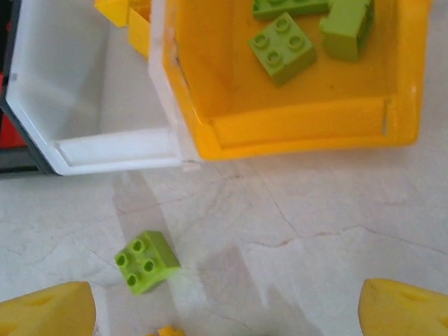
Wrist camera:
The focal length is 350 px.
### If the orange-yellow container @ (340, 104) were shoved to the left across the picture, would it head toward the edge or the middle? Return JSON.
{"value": "the middle"}

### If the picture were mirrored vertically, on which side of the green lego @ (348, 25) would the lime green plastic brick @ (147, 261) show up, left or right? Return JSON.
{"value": "left"}

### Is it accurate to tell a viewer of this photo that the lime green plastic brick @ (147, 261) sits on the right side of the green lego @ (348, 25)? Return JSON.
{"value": "no"}

